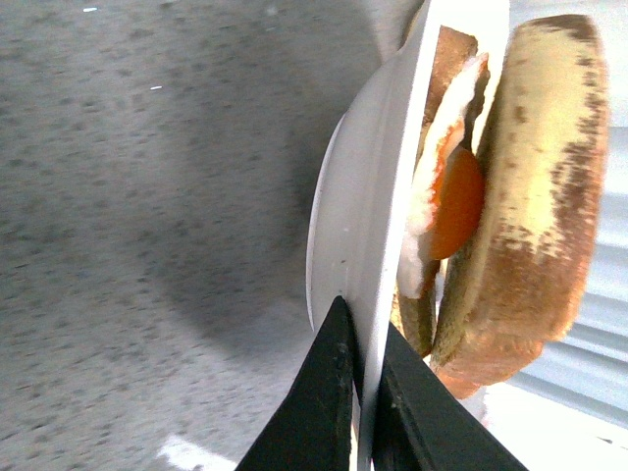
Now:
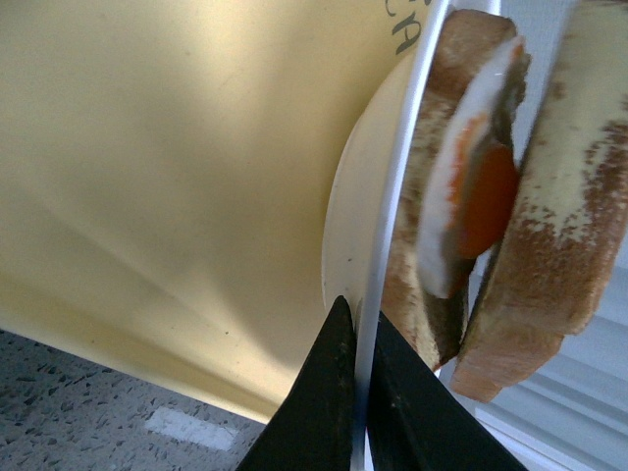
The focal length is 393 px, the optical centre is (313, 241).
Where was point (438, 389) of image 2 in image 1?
on the gripper
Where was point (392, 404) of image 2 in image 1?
on the gripper
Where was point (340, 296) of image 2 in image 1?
on the gripper
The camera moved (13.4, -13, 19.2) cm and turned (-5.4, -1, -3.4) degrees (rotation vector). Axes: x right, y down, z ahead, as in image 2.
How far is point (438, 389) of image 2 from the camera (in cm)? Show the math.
Same point in image 1: it moves with the camera, so can't triangulate
Estimated depth ~ 6.9 cm
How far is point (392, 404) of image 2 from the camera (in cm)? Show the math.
Same point in image 1: it moves with the camera, so can't triangulate
Estimated depth ~ 6.5 cm
